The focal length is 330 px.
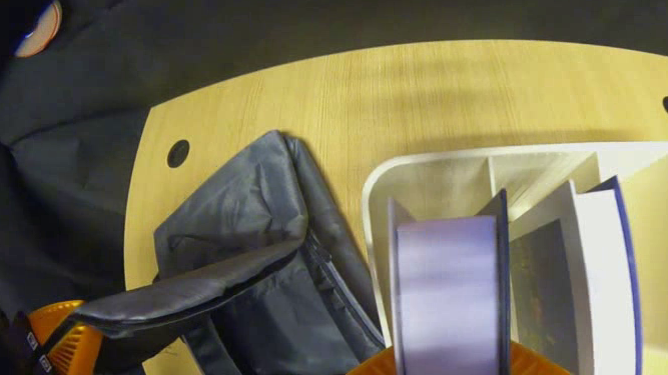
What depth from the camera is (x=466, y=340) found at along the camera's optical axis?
0.293ft

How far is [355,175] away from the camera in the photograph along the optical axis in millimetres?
418

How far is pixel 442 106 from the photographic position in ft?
1.36

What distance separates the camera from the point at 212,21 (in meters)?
0.37

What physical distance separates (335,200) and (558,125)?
0.33 metres

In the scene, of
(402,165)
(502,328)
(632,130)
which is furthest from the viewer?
(632,130)

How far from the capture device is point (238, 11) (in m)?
0.37

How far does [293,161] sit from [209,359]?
1.046 ft

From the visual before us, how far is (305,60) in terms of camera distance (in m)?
0.52

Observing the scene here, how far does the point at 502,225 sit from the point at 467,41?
464mm

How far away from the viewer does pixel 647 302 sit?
175 mm

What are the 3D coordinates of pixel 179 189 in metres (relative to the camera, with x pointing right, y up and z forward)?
(-0.272, 0.003, 0.510)

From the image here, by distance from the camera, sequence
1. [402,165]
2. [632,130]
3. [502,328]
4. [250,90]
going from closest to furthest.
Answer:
1. [502,328]
2. [402,165]
3. [632,130]
4. [250,90]

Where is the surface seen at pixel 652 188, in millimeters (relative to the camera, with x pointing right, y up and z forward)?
(274, 7, 179)

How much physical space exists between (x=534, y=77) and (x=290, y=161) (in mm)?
375

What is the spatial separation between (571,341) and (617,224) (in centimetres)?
8.1

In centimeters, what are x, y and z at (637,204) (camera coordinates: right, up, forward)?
(28.5, -1.2, 20.5)

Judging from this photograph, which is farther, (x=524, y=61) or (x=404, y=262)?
(x=524, y=61)

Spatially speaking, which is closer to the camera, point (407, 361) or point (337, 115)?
point (407, 361)

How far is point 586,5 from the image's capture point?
0.890 feet

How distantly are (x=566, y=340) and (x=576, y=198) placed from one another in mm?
99

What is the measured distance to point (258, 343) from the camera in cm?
37.9

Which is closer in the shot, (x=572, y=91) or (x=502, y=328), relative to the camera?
(x=502, y=328)
